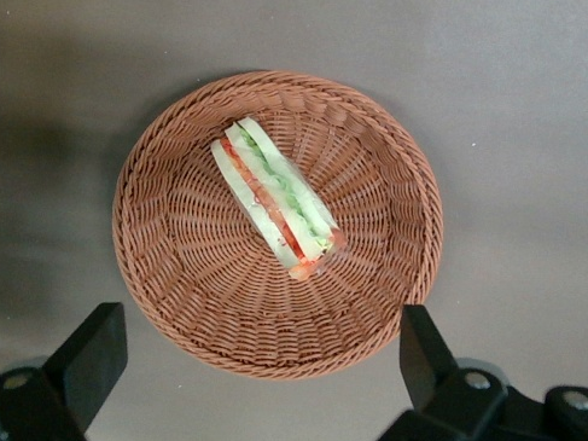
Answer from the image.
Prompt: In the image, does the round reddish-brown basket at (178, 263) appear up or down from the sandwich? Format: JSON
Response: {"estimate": "down"}

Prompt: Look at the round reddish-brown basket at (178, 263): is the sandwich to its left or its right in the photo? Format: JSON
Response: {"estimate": "right"}

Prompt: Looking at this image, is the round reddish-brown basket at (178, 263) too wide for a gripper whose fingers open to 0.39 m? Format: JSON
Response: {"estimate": false}

